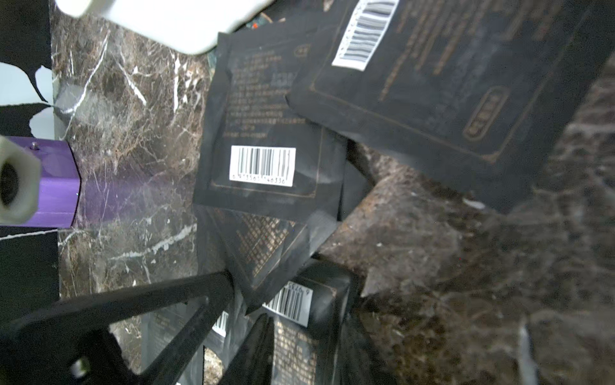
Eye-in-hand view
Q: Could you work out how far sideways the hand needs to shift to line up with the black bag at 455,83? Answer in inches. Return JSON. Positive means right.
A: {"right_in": 1.8}
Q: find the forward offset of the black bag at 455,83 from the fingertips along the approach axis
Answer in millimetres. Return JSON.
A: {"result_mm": 10}
